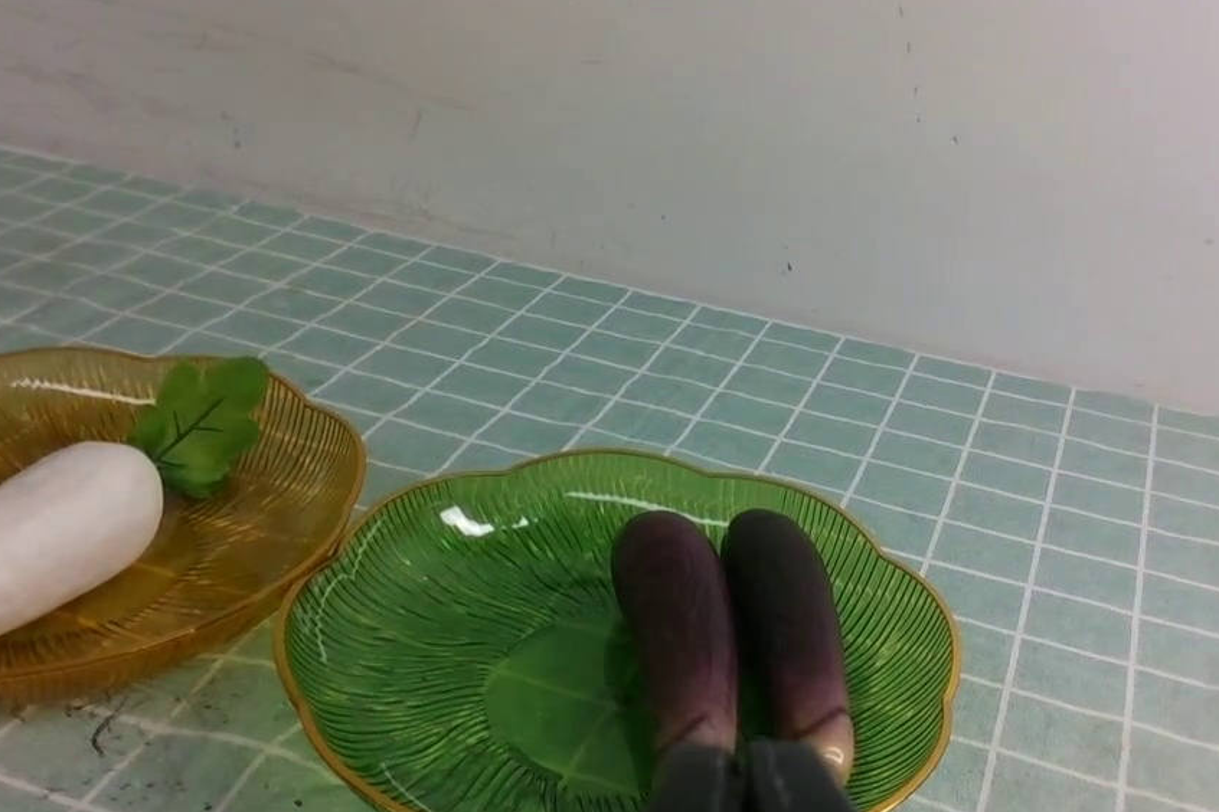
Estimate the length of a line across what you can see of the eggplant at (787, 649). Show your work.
True size: about 3.6 cm
Opposite edges: (750, 658), (841, 637)
Apparent size = sqrt((841 - 750)^2 + (658 - 637)^2) = 93 px
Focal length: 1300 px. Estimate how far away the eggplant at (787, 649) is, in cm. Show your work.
Depth = focal length * true size / apparent size = 1300 * 3.6 / 93 = 50.3 cm
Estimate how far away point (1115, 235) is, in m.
0.771
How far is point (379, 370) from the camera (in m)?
0.742
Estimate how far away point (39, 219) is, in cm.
88.8
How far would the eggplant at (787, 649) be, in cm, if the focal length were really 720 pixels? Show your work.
Depth = focal length * true size / apparent size = 720 * 3.6 / 93 = 27.9 cm
